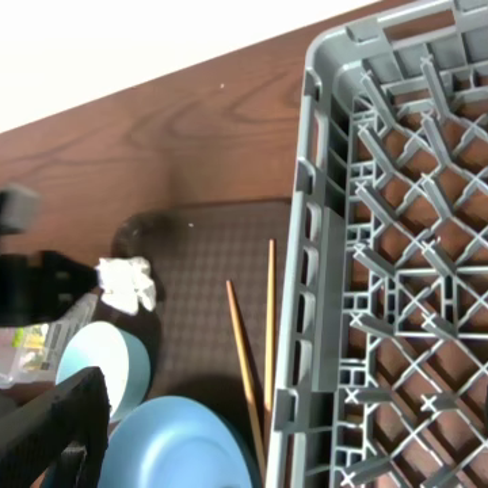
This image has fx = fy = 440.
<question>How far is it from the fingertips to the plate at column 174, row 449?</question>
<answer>0.426 m.</answer>
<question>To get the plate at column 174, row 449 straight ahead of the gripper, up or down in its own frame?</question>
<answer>Down.</answer>
